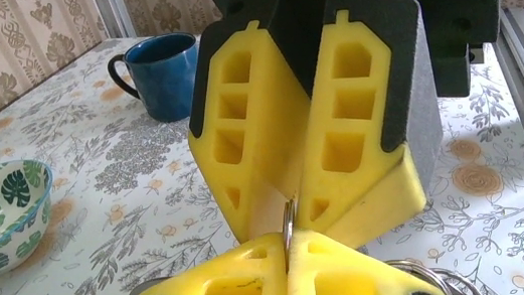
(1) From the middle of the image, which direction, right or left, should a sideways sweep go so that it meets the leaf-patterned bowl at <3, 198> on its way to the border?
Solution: left
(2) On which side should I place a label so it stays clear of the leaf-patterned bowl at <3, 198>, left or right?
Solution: right
